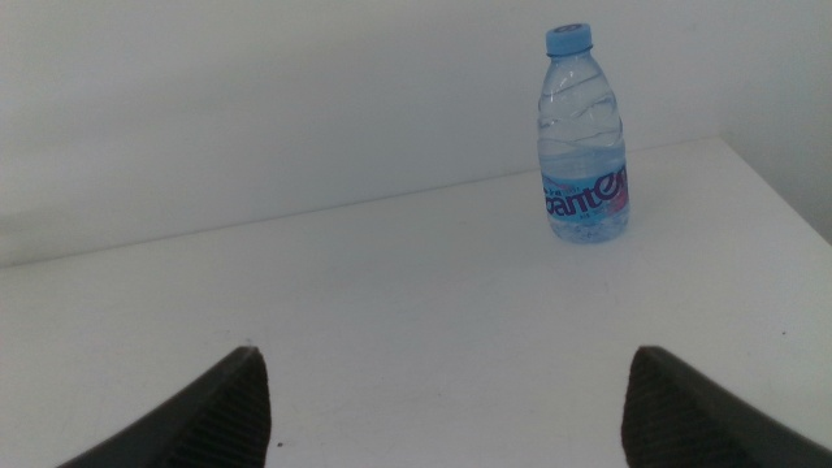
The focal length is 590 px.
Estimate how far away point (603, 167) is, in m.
0.437
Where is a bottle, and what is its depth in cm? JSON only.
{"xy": [579, 121], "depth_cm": 42.9}
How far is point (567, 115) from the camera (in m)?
0.430
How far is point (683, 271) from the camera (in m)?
0.407
